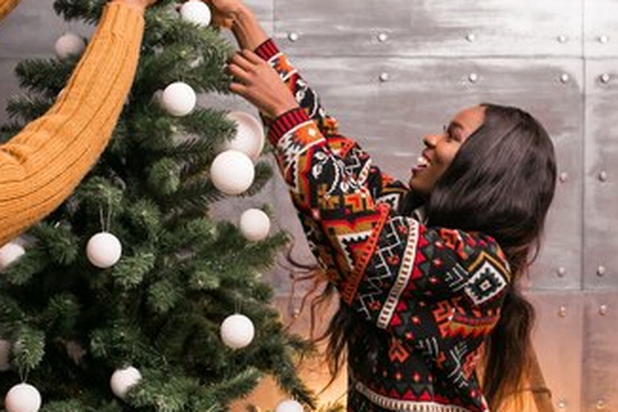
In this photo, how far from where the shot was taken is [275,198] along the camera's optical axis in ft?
10.0

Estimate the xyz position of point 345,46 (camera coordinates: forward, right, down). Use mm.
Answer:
(3057, 99, -426)

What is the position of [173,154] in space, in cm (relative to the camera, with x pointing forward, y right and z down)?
(212, -25, -10)

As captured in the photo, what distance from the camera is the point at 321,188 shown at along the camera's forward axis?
2026 mm

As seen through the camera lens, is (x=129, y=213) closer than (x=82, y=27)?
Yes

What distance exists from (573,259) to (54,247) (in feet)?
5.36

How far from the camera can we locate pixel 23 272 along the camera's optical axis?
2.03m

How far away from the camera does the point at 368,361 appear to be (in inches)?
87.2

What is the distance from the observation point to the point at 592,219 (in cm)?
316

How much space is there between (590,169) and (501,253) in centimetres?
109

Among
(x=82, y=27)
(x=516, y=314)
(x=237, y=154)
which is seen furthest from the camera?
(x=82, y=27)

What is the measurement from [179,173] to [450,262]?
526 mm

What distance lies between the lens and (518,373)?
2.53 m

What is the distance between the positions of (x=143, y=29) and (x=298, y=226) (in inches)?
47.0

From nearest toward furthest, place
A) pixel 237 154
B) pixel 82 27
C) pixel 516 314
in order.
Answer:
1. pixel 237 154
2. pixel 516 314
3. pixel 82 27

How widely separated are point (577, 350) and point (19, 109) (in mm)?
1738

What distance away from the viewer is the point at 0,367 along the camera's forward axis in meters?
2.10

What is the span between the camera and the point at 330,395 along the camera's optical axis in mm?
3091

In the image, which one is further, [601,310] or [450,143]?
[601,310]

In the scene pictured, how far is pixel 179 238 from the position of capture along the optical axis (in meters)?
2.10

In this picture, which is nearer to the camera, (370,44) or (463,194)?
(463,194)

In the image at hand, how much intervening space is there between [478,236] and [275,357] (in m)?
0.47

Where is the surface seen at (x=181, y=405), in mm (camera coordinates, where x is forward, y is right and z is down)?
(2020, -229, 356)
